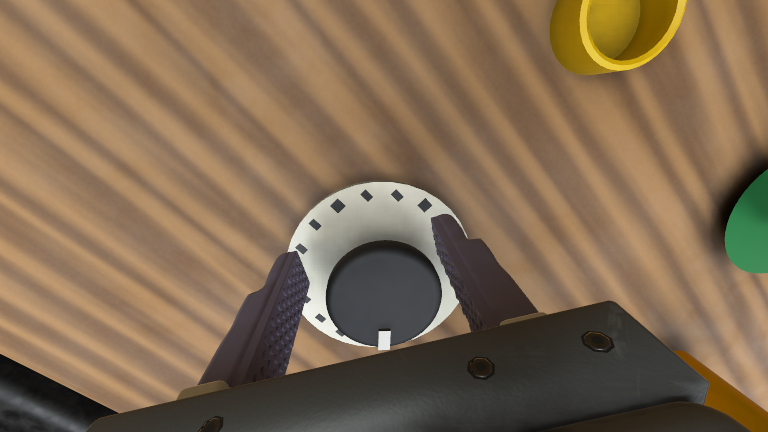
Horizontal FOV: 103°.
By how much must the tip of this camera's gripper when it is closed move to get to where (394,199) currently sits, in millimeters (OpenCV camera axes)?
(13, -26, 18)

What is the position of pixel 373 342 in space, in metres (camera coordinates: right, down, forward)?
(-0.006, 0.067, 0.163)

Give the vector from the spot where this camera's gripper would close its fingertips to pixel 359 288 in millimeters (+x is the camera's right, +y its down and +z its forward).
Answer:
(-4, 18, 0)

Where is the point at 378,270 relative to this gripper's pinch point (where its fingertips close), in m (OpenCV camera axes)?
(0.005, 0.009, -0.003)

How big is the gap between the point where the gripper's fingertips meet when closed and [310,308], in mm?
65

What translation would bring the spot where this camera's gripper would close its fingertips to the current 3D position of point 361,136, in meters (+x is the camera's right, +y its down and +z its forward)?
(-0.004, -0.059, 0.011)

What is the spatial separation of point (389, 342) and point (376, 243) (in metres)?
0.05

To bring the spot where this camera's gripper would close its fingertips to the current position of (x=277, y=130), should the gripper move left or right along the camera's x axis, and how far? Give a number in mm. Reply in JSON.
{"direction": "left", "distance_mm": 47}

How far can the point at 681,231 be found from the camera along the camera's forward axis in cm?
19.9

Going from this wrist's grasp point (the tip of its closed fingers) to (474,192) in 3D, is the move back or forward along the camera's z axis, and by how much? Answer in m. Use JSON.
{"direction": "forward", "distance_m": 0.026}

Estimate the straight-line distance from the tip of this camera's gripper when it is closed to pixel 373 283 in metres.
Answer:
0.02

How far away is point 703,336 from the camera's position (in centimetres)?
23.1

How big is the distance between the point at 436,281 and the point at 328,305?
0.181 feet

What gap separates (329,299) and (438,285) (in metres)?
0.06

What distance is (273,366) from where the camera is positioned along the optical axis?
0.323 ft

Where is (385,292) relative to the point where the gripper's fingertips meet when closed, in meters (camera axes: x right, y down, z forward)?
(0.008, 0.021, 0.002)

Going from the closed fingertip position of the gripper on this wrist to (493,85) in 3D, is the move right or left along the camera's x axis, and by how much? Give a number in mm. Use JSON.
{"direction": "right", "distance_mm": 64}

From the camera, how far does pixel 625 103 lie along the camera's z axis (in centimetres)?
16.8

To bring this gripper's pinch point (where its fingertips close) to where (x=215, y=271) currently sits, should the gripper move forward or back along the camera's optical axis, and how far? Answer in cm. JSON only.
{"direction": "forward", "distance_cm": 2.9}

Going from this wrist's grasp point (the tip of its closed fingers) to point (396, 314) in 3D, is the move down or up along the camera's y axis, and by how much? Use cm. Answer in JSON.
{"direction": "down", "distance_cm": 3.3}
